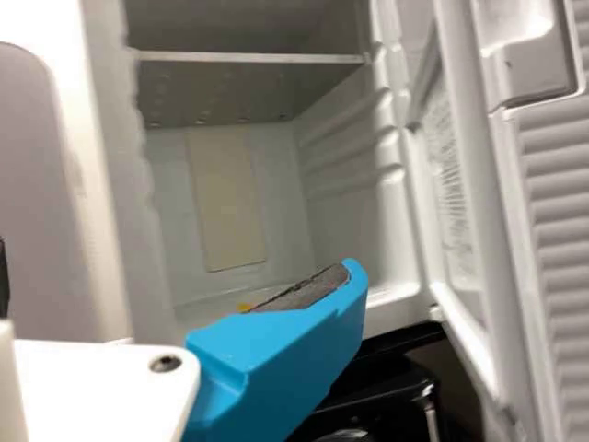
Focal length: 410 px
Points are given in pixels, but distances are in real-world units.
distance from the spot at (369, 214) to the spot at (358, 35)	207 mm
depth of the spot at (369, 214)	521 mm
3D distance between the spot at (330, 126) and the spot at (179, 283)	325 mm
